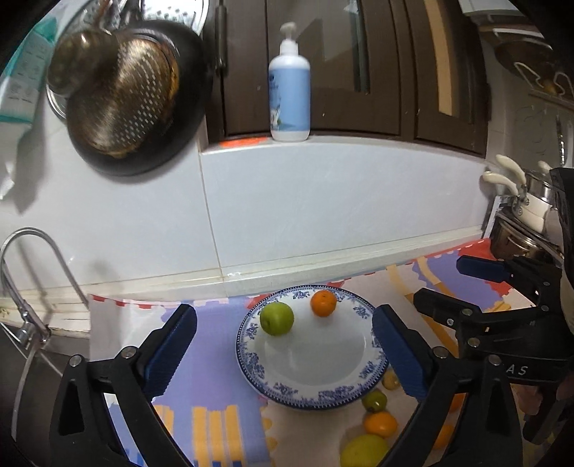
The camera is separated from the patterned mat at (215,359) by 25.8 centimeters.
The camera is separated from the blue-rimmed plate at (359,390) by 20.3 centimeters.
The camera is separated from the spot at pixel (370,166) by 32.5 centimeters.
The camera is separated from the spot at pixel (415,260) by 42.1 centimeters.
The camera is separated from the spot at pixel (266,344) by 28.1 centimeters.
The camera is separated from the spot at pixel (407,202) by 37.3 centimeters.
